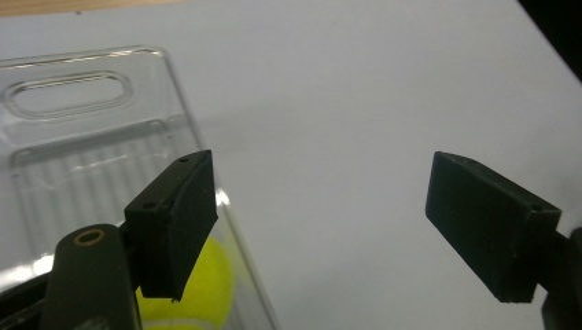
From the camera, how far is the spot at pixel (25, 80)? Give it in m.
About 0.140 metres
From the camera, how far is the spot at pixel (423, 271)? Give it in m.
About 0.245 metres
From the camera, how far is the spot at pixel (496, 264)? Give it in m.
About 0.074 metres
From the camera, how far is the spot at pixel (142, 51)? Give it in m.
About 0.154 metres
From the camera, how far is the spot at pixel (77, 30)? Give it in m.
About 0.227 metres
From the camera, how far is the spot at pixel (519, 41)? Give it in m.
About 0.424 metres
